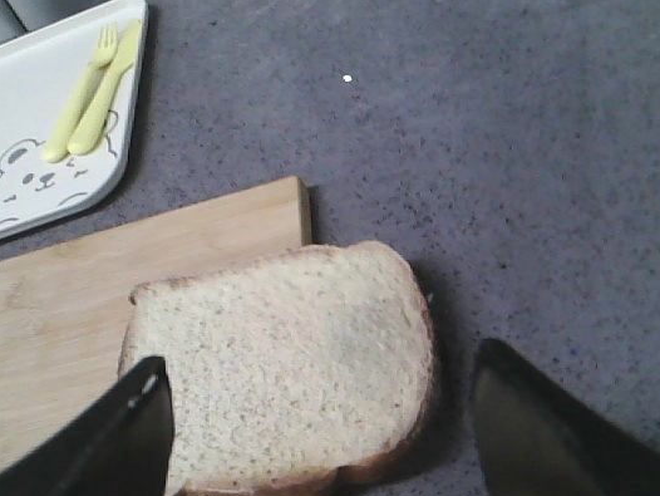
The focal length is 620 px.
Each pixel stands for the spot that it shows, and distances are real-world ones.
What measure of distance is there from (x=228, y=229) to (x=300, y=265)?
6.9 cm

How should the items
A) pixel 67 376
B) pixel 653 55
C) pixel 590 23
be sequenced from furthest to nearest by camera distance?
pixel 590 23, pixel 653 55, pixel 67 376

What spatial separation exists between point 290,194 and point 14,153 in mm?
265

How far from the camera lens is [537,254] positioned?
276mm

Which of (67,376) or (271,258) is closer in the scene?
(271,258)

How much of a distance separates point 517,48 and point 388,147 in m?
0.10

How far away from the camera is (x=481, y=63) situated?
364mm

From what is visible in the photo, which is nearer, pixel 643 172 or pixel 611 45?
pixel 643 172

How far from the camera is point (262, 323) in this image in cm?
26.0

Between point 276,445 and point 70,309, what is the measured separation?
160 millimetres

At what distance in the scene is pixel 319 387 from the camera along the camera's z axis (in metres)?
0.23

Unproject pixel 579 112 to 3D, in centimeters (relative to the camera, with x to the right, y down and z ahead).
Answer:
(12.7, -6.9, 31.8)

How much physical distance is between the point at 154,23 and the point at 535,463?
528mm

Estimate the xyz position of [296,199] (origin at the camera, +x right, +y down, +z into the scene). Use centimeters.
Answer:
(-1.7, -2.6, 32.1)

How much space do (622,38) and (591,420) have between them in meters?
0.31

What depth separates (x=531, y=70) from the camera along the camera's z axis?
347 mm

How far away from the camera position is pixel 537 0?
1.254 ft

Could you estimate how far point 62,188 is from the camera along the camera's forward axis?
0.42 metres

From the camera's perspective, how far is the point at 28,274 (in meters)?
0.35

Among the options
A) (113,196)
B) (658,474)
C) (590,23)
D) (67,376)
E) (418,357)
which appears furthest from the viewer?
(113,196)

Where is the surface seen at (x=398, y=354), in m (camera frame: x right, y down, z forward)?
(0.025, 0.040, 0.233)

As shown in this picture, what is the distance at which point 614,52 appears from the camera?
1.099 feet
